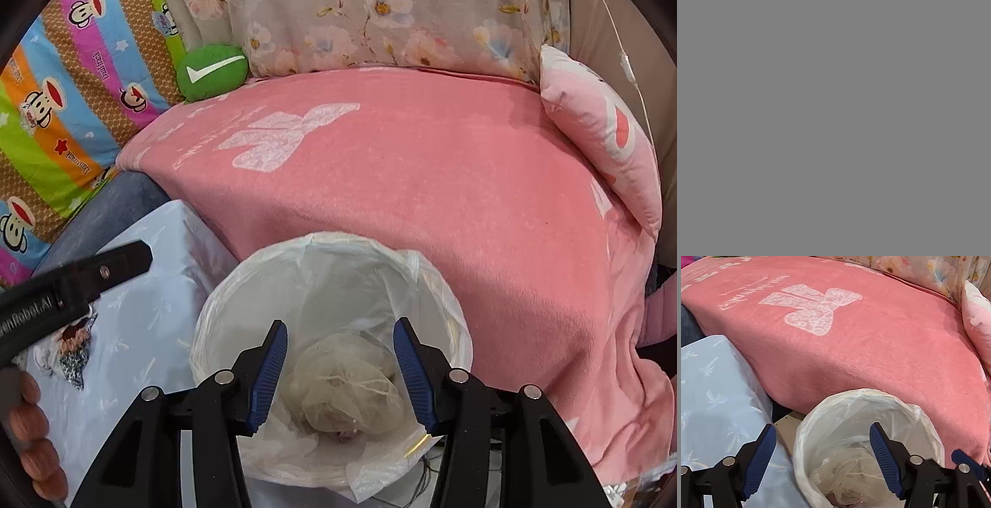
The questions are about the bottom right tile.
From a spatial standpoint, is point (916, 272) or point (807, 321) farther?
point (916, 272)

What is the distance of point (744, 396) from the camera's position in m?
0.282

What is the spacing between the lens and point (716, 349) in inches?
13.32

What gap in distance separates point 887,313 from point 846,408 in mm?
319

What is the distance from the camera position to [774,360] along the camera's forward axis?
388 millimetres

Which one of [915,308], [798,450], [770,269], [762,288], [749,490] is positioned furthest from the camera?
[770,269]

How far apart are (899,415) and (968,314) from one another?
42.6 cm

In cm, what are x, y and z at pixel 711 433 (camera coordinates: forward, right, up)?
(22.4, -19.9, -8.5)

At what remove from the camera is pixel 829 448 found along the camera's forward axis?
41.9 cm

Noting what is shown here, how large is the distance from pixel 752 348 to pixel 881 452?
15.52 inches

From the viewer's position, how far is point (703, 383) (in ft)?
0.901

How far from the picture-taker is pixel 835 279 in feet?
1.865

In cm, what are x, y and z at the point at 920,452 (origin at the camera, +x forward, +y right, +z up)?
(29.7, 16.9, -13.8)

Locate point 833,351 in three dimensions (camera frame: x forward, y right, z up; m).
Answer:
(0.332, -0.005, 0.058)

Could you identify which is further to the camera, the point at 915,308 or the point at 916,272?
the point at 916,272

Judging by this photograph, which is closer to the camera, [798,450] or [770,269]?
[798,450]

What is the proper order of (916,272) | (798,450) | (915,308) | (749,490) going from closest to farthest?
(749,490), (798,450), (915,308), (916,272)

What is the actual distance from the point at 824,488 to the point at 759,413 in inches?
9.08

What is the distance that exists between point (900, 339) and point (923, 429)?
22.1 cm

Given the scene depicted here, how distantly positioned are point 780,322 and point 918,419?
0.344m

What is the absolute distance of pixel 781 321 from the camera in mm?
355

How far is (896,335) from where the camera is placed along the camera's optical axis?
15.93 inches

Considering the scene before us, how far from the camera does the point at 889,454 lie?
0.088 m
